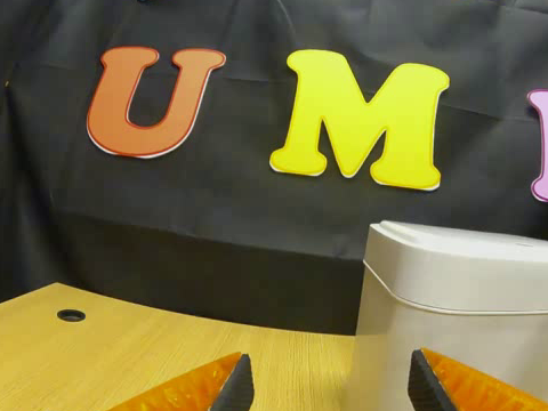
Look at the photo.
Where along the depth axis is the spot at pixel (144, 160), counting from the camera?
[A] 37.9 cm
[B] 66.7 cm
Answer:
[B]
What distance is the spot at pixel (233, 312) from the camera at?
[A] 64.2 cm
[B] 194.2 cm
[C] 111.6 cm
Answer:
[A]
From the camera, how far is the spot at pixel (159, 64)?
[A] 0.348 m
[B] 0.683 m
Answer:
[B]
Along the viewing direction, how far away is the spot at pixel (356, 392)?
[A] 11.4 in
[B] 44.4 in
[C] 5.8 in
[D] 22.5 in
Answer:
[A]
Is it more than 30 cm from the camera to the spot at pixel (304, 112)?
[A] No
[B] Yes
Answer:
[B]
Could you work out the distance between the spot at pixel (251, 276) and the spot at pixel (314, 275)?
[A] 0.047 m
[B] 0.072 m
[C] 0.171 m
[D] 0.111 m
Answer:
[D]
